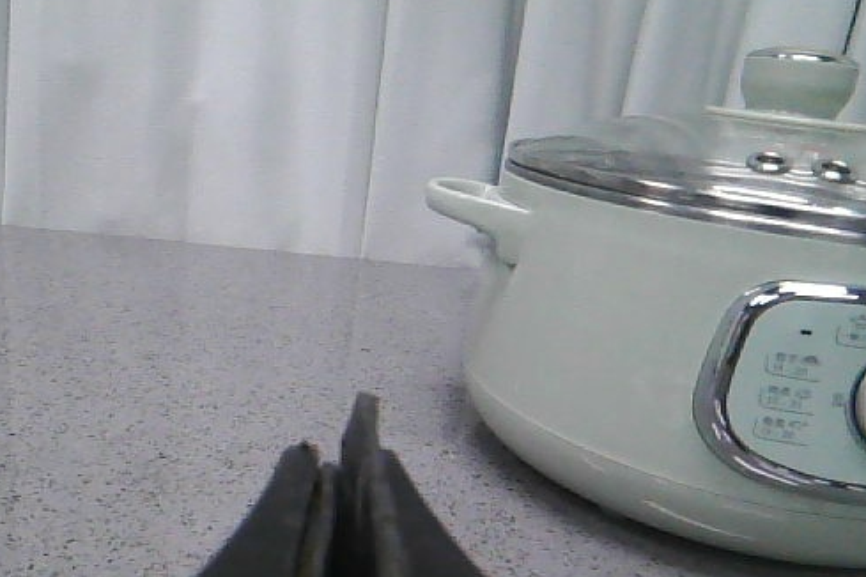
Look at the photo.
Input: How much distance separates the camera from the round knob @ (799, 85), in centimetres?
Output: 36.9 cm from the camera.
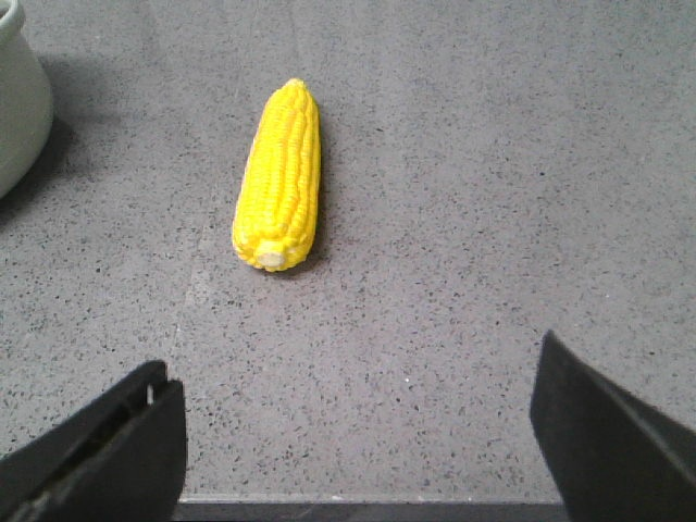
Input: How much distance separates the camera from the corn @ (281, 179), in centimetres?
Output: 33.0 cm from the camera.
